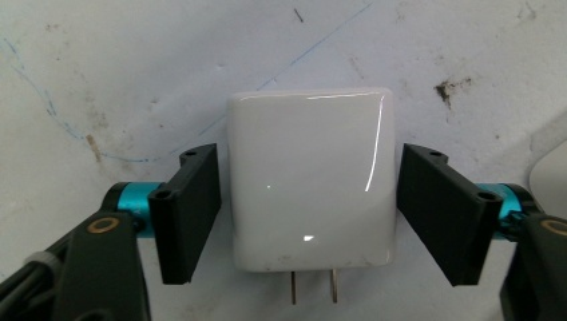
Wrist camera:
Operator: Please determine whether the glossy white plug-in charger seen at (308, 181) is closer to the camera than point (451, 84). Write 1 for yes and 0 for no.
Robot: 1
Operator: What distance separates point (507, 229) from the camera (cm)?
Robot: 6.8
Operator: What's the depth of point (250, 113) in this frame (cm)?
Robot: 8.7
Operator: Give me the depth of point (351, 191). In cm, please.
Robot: 7.7
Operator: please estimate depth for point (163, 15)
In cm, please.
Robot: 10.2
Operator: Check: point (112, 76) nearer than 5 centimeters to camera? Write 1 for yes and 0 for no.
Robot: 0
